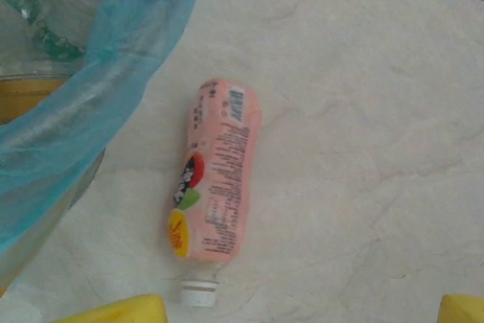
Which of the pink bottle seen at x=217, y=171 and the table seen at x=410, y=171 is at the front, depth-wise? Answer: pink bottle
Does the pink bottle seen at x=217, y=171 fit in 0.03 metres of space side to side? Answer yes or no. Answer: No.
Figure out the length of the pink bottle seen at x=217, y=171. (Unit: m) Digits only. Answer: 0.202
